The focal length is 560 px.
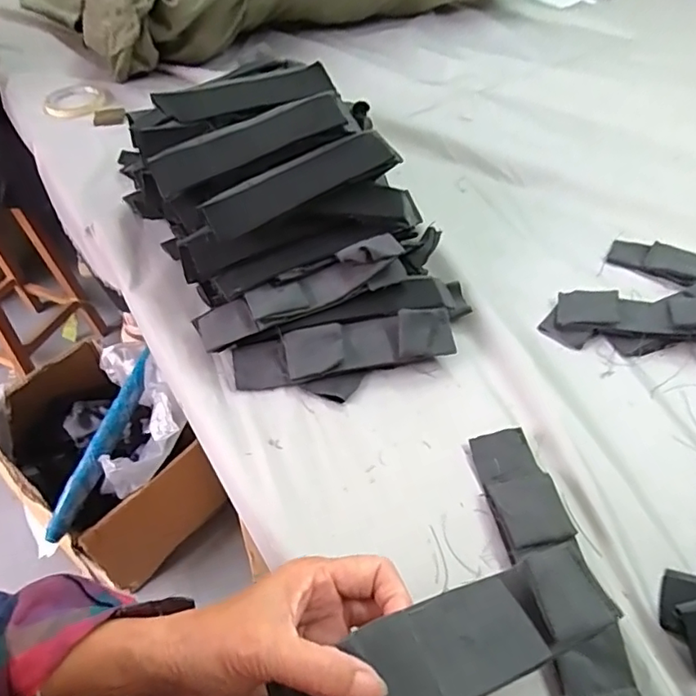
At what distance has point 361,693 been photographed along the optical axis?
232 mm

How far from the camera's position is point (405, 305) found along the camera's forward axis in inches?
20.50

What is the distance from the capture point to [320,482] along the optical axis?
0.45 metres

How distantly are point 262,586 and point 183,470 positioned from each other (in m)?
0.92

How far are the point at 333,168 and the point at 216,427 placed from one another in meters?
0.26

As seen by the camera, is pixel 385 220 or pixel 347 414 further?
pixel 385 220

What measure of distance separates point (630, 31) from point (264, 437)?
1.05m

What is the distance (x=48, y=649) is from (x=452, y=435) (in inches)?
12.58

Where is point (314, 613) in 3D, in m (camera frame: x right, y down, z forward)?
(-0.017, 0.135, 0.275)

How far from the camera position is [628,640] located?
35.6 cm

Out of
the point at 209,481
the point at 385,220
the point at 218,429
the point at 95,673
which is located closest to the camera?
the point at 95,673

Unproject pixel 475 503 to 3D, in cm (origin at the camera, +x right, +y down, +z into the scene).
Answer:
(9.7, 12.0, 42.9)

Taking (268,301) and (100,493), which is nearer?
(268,301)

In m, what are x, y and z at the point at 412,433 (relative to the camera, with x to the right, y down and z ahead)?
(0.053, 0.072, 0.467)

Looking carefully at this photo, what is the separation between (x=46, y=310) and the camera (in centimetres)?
160.0

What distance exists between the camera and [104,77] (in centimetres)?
93.4

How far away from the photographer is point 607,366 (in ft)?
1.72

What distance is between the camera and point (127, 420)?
1.01 metres

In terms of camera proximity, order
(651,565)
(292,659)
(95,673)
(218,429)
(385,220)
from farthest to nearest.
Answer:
(385,220) → (218,429) → (651,565) → (95,673) → (292,659)

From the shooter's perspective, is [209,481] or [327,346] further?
[209,481]

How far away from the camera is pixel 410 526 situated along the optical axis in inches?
16.51

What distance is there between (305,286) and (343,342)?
0.07 metres

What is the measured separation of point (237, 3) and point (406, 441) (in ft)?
2.56
